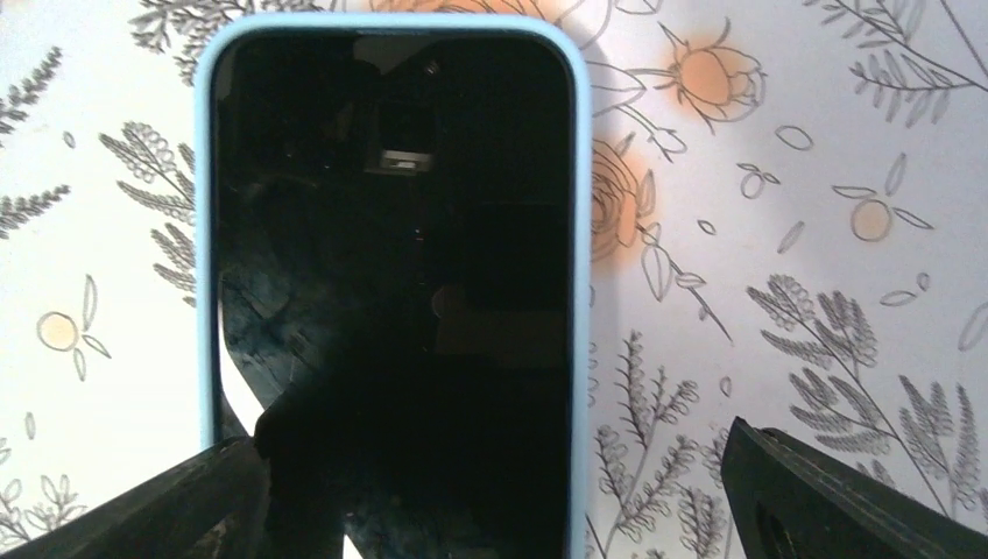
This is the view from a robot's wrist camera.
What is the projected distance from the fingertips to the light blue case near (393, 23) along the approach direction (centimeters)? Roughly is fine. 3
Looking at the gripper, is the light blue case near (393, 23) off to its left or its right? left
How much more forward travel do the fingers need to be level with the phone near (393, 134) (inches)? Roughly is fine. 1
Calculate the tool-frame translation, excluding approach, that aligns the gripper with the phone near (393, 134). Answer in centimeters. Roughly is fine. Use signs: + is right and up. [-2, 6]
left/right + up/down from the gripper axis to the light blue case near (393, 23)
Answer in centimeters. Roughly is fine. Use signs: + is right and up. [-2, 8]
